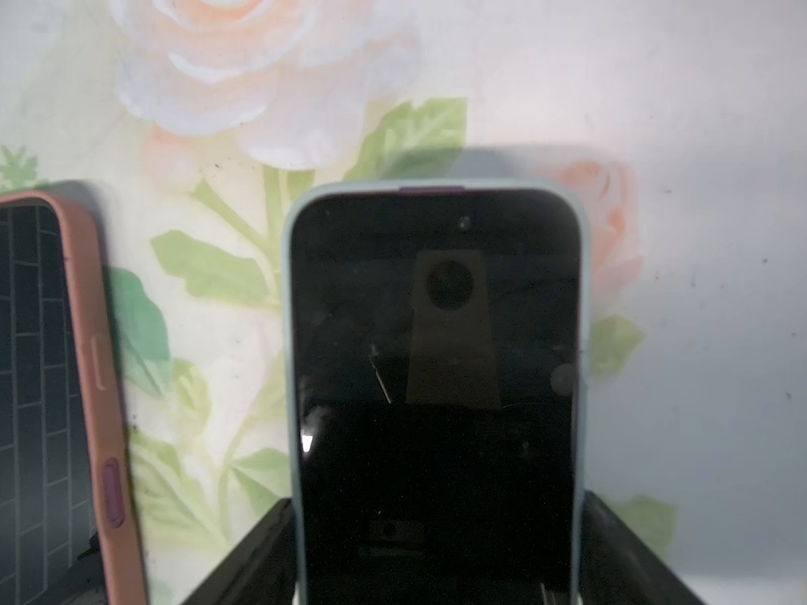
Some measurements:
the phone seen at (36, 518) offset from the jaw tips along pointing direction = 1.1cm
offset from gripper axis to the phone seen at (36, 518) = 13.4cm to the left, 2.2cm down
